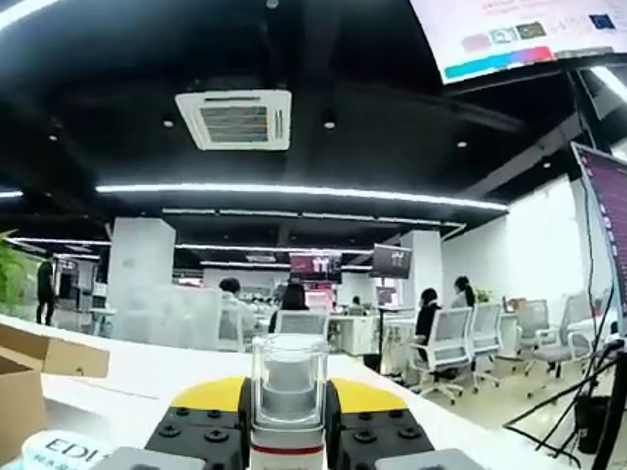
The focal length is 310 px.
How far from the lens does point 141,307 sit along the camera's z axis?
111.4 cm

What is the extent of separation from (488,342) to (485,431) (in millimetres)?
2998

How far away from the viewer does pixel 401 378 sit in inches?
121.27

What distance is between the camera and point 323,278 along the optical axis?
343.3 cm

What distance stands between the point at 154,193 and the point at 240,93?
2508 mm

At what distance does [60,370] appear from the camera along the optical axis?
21.1 centimetres

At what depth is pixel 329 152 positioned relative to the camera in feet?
10.84

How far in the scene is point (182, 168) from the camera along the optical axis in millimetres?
3408

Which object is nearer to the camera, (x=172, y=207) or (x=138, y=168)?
(x=138, y=168)

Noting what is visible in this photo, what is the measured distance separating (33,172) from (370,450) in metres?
4.91

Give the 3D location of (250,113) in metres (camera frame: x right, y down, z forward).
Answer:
(-0.518, -1.039, 2.466)

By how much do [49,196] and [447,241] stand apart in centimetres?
707.9

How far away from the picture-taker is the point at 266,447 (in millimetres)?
87

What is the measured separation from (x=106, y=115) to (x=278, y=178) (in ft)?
7.14

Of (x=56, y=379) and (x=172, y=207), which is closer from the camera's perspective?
(x=56, y=379)

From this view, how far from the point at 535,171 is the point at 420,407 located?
456.8 centimetres

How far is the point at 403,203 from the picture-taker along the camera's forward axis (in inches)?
181.83

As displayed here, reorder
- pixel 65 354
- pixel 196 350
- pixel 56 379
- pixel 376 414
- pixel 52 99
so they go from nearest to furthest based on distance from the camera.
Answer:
pixel 376 414 → pixel 65 354 → pixel 56 379 → pixel 196 350 → pixel 52 99

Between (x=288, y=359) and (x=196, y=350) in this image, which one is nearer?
(x=288, y=359)

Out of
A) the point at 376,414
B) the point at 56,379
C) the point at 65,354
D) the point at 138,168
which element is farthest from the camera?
the point at 138,168

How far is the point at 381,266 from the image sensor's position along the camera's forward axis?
131.91 inches

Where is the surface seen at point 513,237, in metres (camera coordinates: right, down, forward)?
(3.394, 0.018, 4.456)

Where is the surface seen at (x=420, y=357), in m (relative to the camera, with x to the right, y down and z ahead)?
(1.032, 1.134, 2.634)
